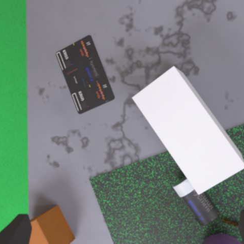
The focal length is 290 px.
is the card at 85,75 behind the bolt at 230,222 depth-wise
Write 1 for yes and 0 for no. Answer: 1
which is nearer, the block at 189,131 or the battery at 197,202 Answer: block
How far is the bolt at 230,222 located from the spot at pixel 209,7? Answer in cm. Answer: 23.4
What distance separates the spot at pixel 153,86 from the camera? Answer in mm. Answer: 264
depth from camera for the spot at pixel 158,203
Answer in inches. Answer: 13.4
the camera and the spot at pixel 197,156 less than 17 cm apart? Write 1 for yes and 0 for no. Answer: 0
